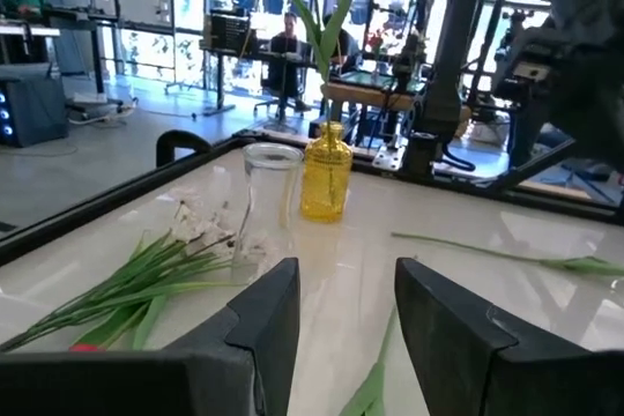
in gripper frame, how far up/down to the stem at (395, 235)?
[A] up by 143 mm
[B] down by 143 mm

[B]

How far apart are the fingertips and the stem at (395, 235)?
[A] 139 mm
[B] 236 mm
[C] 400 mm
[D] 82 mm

[C]

